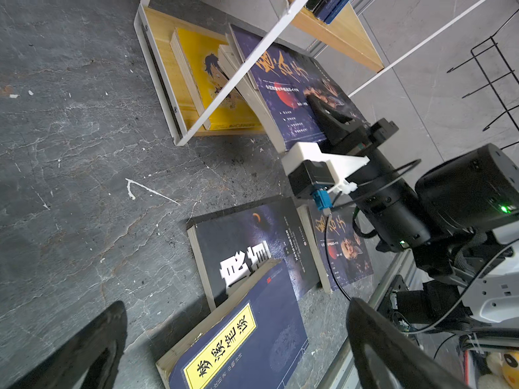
- How far in the gripper's pointing direction does the yellow book at (213, 79) lie beyond the fingertips?
- 12.0 in
- Operator question: how far should I jog the arm left/right and up/down to center on the yellow book at (213, 79)?
- left by 1.4 in, then up by 3.0 in
